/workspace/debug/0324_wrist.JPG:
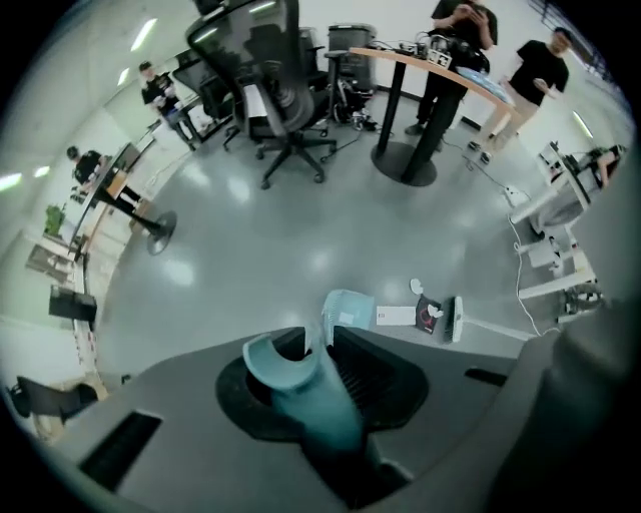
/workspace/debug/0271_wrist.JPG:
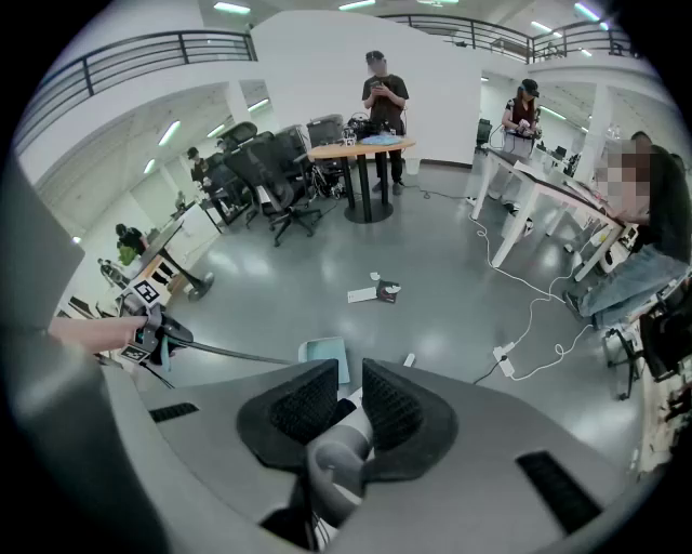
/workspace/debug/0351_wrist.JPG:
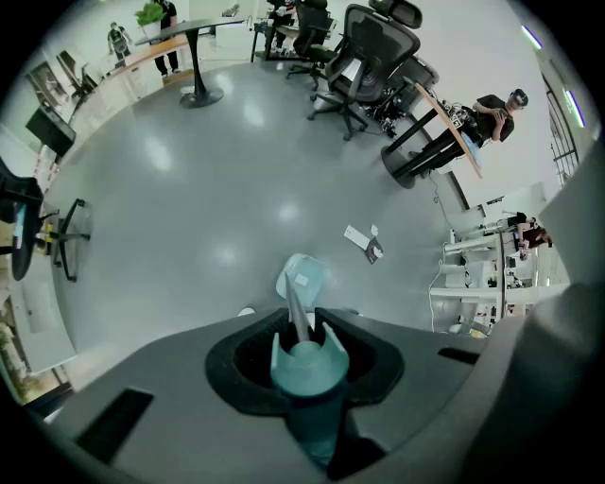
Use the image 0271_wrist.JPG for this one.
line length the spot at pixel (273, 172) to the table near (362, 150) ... 77 centimeters
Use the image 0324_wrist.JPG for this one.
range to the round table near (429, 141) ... 64 centimeters
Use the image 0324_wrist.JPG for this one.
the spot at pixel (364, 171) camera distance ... 103 centimeters
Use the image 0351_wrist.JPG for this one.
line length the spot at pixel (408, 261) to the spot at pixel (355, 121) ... 164 centimeters
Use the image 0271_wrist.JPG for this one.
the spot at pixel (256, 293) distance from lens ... 132 centimeters
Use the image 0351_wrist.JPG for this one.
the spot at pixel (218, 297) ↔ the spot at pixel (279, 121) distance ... 138 centimeters
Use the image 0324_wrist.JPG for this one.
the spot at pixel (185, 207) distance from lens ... 104 centimeters
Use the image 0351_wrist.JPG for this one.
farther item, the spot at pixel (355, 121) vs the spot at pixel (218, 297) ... the spot at pixel (355, 121)
